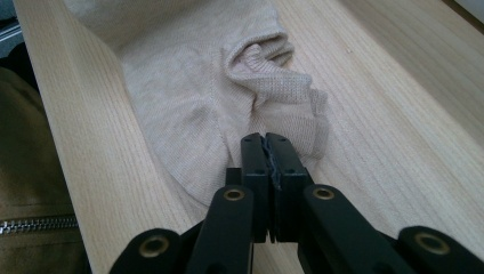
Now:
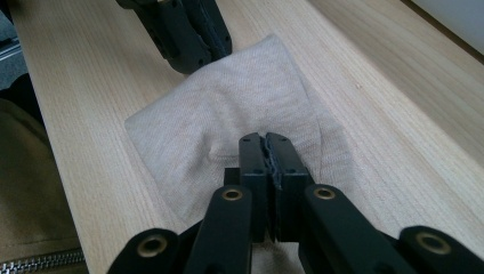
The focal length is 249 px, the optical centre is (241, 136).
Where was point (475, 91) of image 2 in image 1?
[468, 56]
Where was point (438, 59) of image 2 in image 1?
[433, 24]
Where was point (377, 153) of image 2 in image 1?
[363, 117]
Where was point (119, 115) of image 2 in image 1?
[108, 81]
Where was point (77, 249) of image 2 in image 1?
[69, 215]
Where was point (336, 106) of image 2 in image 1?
[324, 71]
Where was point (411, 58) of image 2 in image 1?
[404, 23]
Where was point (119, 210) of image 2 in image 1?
[107, 171]
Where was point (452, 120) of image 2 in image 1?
[442, 84]
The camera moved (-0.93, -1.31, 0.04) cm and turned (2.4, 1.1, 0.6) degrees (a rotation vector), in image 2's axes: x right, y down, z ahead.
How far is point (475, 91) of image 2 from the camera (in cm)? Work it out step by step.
In image 1: (468, 56)
Lens distortion: small
Corrected for the turn = (468, 56) rotated by (-2.4, -1.1, -0.6) degrees = (456, 66)
Disparity in y = 66 - 91 = -25 px
Pixels from centre = 66 - 136 = -70 px
Depth = (focal length · move down - pixels from centre · move ahead) / disparity = (249 · (-1.31) - (-70) · 0.04) / (-25) = (-326.19 - (-2.8)) / (-25) = -323.39 / (-25) = 12.9 cm
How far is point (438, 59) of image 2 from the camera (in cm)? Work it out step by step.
In image 1: (433, 24)
Lens distortion: small
Corrected for the turn = (433, 24) rotated by (-2.4, -1.1, -0.6) degrees = (421, 36)
Disparity in y = 36 - 59 = -23 px
Pixels from centre = 36 - 136 = -100 px
Depth = (focal length · move down - pixels from centre · move ahead) / disparity = (249 · (-1.31) - (-100) · 0.04) / (-23) = (-326.19 - (-4)) / (-23) = -322.19 / (-23) = 14.0 cm
